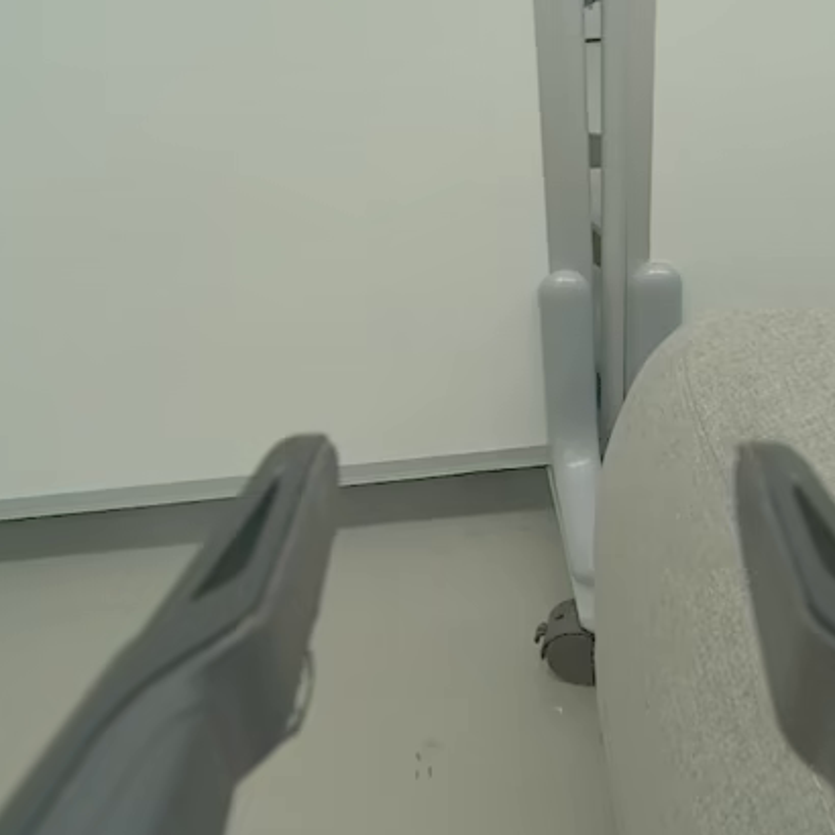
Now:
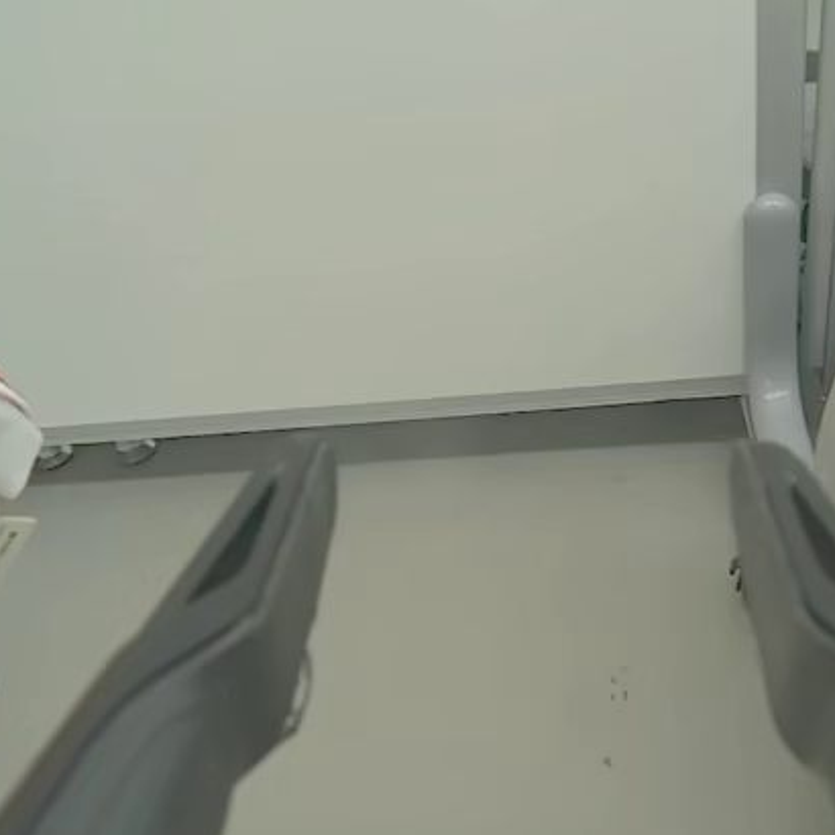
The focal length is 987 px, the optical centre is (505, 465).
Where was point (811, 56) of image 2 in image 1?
[594, 141]
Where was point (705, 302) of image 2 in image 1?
[501, 375]
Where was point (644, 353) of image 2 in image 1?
[450, 424]
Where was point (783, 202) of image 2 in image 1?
[575, 279]
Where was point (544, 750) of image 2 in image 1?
[348, 830]
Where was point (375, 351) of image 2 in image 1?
[178, 425]
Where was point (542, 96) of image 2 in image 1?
[337, 175]
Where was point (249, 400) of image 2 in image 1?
[45, 478]
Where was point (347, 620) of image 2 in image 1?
hidden
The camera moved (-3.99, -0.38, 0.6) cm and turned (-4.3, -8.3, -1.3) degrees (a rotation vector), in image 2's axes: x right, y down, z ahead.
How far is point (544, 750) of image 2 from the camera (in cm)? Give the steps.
In image 1: (348, 830)
Lens distortion: small
Corrected for the turn = (348, 830) rotated by (4.3, 8.3, 1.3) degrees = (487, 742)
Shift in x = 487 - 544 = -57 px
Pixels from centre = 487 - 505 = -18 px
Depth = (focal length * move right - pixels from centre * move ahead) / shift = (987 * (-3.99) - (-18) * 0.6) / (-57) = (-3938.13 - (-10.8)) / (-57) = -3927.33 / (-57) = 68.9 cm
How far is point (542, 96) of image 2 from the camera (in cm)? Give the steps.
In image 1: (337, 175)
Lens distortion: small
Corrected for the turn = (337, 175) rotated by (4.3, 8.3, 1.3) degrees = (487, 95)
Shift in x = 487 - 542 = -55 px
Pixels from centre = 487 - 505 = -18 px
Depth = (focal length * move right - pixels from centre * move ahead) / shift = (987 * (-3.99) - (-18) * 0.6) / (-55) = (-3938.13 - (-10.8)) / (-55) = -3927.33 / (-55) = 71.4 cm
